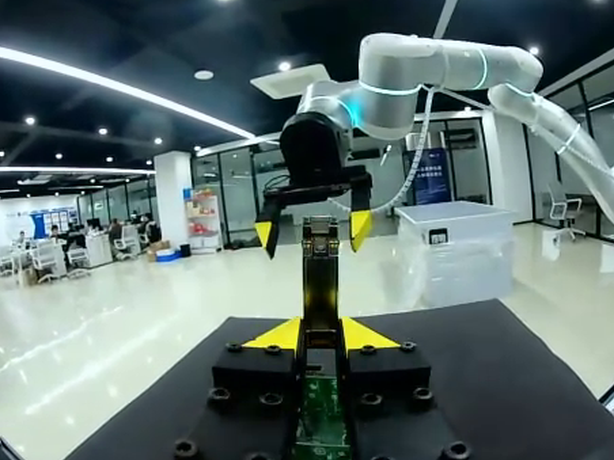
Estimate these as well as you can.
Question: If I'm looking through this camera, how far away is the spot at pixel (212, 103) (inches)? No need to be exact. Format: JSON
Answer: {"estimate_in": 155}

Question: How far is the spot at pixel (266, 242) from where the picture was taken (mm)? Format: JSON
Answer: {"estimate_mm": 304}

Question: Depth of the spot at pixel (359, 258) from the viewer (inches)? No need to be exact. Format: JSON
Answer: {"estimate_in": 169}

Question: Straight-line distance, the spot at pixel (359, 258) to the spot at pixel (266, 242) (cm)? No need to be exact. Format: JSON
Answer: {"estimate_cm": 411}

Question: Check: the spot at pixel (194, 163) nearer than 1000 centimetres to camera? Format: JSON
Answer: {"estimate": true}

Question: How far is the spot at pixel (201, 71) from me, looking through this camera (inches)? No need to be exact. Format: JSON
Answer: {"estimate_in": 112}

